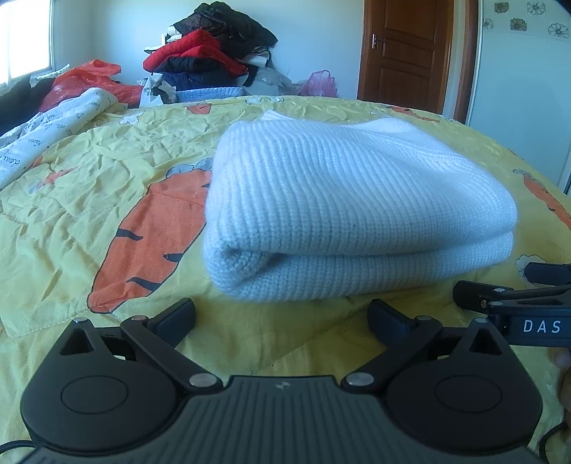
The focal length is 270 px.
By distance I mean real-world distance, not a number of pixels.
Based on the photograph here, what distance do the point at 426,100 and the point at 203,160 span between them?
260.5 cm

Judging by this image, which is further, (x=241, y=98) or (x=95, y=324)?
(x=241, y=98)

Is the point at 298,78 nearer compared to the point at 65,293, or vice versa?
the point at 65,293

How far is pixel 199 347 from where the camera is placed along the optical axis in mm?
124

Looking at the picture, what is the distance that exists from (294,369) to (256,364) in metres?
0.018

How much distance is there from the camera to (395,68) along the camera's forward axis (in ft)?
6.219

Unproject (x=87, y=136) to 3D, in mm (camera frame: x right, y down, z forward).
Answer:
(-375, -196, 388)

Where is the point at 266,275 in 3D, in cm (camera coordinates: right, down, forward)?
(-0.8, 1.9, 13.6)

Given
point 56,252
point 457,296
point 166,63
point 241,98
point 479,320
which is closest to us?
point 479,320

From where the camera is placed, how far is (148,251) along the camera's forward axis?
0.588 feet

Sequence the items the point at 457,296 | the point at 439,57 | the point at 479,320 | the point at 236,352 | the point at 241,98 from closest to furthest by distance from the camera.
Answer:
the point at 479,320, the point at 236,352, the point at 457,296, the point at 241,98, the point at 439,57

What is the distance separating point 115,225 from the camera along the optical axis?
20.1 centimetres

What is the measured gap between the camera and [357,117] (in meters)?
0.525

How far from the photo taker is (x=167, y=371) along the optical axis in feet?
0.205

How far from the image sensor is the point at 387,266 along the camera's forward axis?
143 millimetres

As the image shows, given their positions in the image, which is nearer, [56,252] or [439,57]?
[56,252]

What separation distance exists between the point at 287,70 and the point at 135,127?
2021 mm

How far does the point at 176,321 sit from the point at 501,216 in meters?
0.212

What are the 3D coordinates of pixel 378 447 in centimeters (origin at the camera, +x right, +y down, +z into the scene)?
(1.9, 4.1, 3.7)

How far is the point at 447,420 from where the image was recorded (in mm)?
39

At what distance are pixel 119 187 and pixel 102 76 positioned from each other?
32.26 inches

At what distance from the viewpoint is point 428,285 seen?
0.156 m

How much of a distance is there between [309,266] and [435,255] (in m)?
0.083
